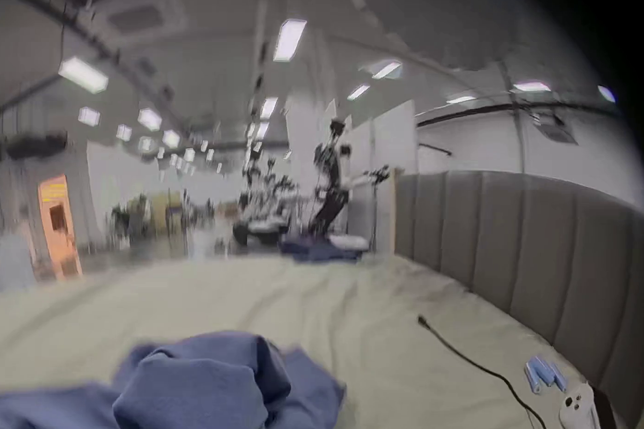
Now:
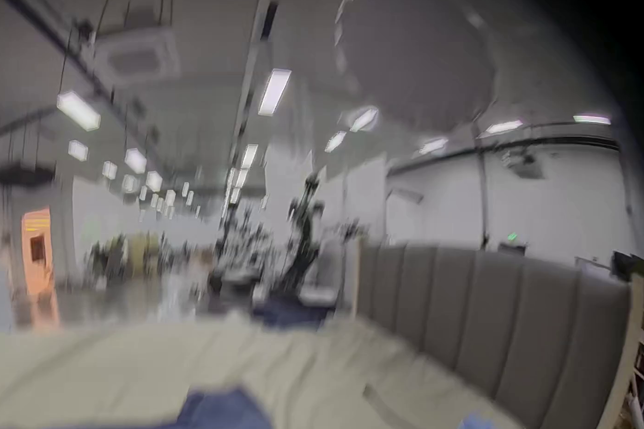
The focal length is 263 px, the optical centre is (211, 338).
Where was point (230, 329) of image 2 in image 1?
[257, 263]
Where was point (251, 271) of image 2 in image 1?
[278, 218]
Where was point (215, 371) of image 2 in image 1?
[242, 300]
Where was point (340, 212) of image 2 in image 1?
[368, 160]
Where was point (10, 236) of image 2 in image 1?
[28, 208]
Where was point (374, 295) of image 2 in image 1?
[414, 229]
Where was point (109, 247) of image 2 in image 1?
[130, 207]
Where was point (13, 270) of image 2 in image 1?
[34, 240]
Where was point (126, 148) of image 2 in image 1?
[139, 109]
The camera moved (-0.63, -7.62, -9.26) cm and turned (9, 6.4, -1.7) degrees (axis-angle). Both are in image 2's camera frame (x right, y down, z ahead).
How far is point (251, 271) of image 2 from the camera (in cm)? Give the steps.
In image 1: (278, 218)
Lens distortion: too large to triangulate
Depth by eye ~ 447.0 cm
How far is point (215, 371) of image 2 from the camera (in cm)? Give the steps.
In image 1: (242, 300)
Lens distortion: small
Without the rotation = (242, 300) rotated by (-9, -6.4, 1.7) degrees = (213, 342)
Parallax in y = 342 - 371 = -29 px
Pixels from centre = 342 - 338 = 4 px
Depth = (focal length * move down - pixels from centre * move ahead) / parallax = (263 * (-7.62) - 4 * (-9.26)) / (-29) = (-2004.06 - (-37.04)) / (-29) = -1967.02 / (-29) = 67.8 cm
